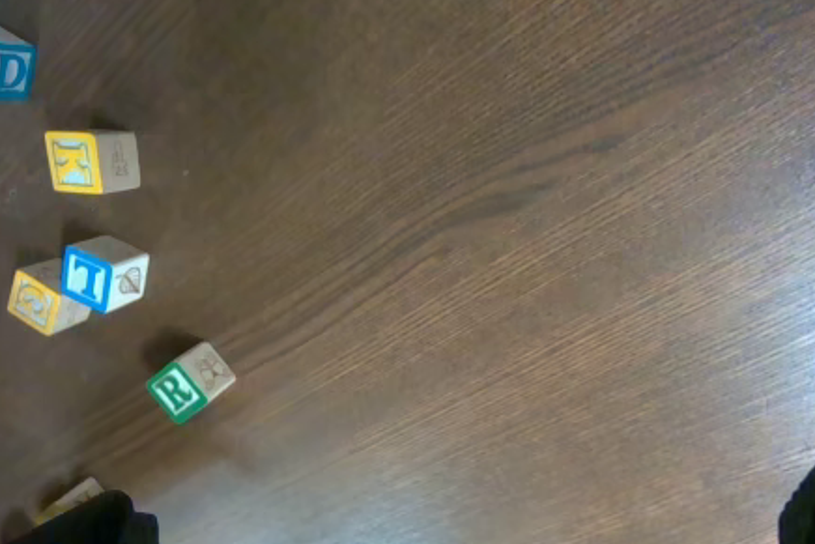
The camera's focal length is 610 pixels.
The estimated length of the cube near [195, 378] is 0.043 metres.
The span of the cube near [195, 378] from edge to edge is 0.030 metres.
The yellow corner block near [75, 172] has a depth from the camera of 0.310 metres.
